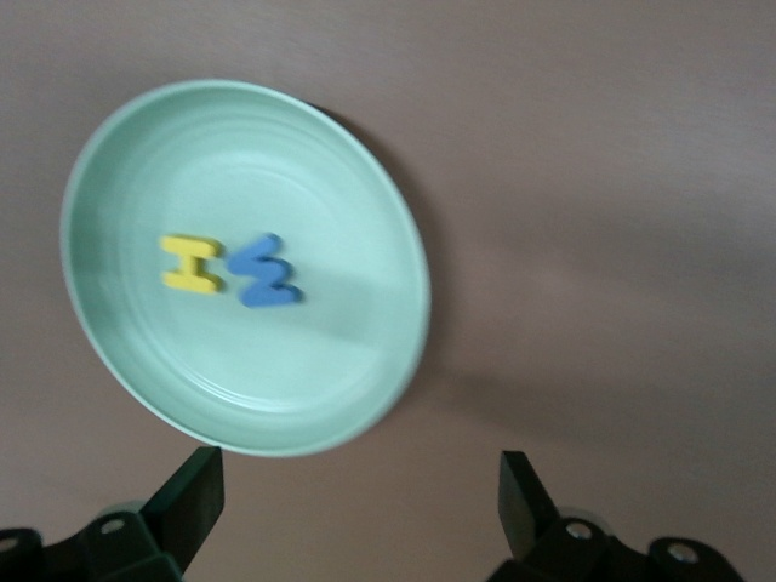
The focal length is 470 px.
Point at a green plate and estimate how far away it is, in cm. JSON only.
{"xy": [353, 195], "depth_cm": 23.7}
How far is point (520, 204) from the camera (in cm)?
23.1
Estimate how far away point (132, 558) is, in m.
0.091
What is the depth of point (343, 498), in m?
0.308
